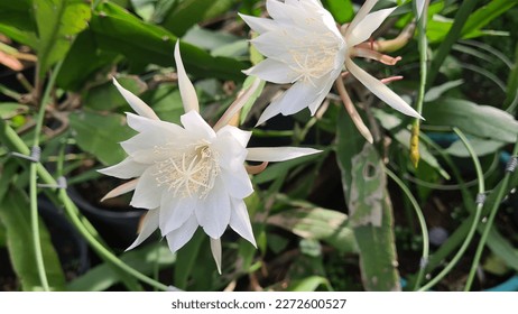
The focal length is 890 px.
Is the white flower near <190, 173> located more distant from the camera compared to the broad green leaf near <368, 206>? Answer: No
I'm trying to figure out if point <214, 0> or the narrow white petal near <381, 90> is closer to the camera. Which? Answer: The narrow white petal near <381, 90>
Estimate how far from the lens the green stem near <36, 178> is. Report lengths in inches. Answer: 29.2 in
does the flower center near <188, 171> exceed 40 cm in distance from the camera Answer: Yes
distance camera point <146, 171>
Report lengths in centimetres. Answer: 64.7 cm
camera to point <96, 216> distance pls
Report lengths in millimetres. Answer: 1005 mm
